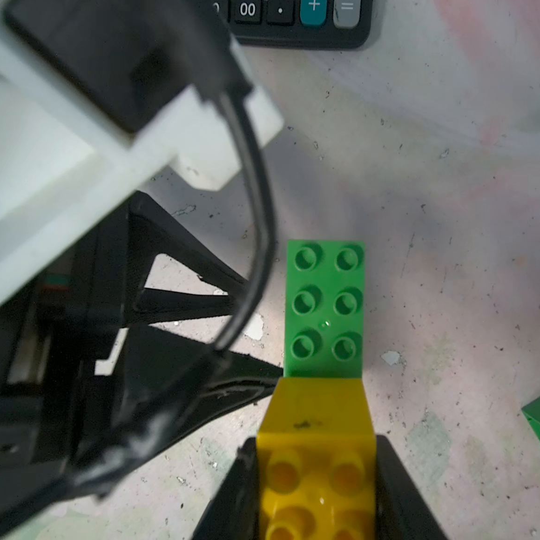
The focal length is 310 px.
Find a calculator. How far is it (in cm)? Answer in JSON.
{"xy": [302, 15], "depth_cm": 20.9}
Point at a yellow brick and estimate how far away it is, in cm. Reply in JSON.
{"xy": [314, 436], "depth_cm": 8.0}
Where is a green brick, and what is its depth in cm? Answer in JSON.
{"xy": [327, 271], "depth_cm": 11.8}
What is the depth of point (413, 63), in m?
0.222
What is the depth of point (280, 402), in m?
0.097
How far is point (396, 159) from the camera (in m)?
0.222
